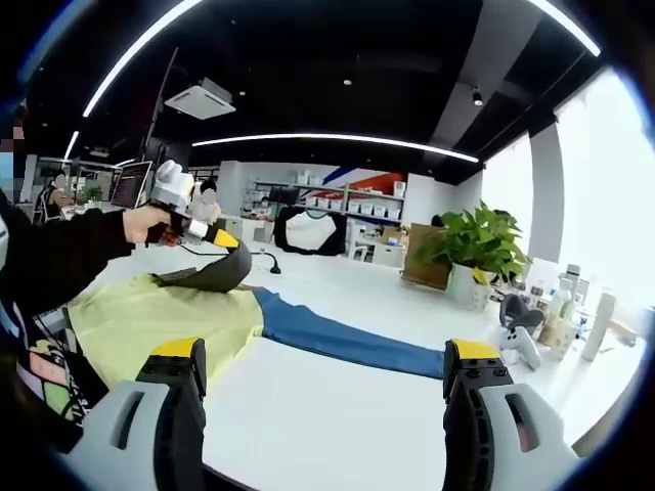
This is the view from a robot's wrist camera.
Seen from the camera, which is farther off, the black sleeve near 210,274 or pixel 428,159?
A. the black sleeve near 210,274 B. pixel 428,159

B.

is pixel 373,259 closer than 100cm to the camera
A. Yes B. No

B.

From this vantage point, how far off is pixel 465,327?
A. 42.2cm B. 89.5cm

A.

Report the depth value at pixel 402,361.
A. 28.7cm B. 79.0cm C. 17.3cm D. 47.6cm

A.

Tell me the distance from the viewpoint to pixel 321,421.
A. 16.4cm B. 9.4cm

A.

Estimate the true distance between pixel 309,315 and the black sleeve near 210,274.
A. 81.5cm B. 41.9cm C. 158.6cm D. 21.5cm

D.

